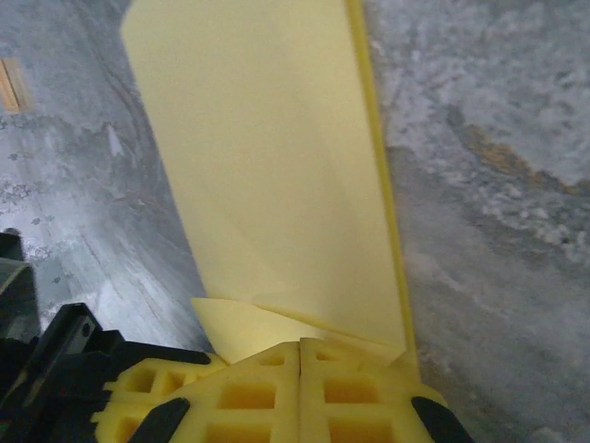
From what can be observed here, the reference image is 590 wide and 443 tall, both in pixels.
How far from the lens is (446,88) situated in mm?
58

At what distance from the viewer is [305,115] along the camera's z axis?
83 mm

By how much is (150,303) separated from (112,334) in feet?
0.197

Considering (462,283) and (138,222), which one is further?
(138,222)

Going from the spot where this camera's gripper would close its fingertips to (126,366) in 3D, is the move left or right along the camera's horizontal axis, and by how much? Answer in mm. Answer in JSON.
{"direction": "left", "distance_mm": 68}

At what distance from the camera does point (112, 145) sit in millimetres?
200

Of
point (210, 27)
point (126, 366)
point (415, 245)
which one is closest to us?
point (415, 245)

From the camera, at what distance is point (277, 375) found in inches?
2.85

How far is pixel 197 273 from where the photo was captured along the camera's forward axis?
0.530ft

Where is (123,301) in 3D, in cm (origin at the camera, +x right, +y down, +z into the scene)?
(-14.8, 6.8, 30.8)

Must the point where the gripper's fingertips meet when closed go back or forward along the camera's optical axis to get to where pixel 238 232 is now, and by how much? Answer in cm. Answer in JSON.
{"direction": "forward", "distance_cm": 2.8}

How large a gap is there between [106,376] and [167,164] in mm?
86

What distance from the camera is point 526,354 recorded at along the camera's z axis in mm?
60

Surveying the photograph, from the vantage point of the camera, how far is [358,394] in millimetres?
72

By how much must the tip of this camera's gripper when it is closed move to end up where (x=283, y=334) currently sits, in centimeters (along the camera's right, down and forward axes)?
(-0.5, 0.1, 2.4)

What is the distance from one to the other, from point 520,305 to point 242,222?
81mm

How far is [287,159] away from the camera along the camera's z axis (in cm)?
9.2

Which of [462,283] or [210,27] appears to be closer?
[462,283]

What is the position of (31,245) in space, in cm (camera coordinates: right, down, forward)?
(-47.3, 4.1, 63.7)

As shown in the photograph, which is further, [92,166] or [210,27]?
[92,166]

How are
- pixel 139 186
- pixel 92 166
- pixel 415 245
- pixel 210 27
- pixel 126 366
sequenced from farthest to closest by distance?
pixel 92 166 > pixel 139 186 > pixel 126 366 > pixel 210 27 > pixel 415 245

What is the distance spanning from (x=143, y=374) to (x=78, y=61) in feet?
0.578

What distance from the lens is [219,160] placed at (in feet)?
0.384

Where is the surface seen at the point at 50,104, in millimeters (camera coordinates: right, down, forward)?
(-208, -99, 301)

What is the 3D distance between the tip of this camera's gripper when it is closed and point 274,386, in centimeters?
2.4

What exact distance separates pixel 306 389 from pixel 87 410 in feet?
0.340

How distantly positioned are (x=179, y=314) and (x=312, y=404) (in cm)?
15.5
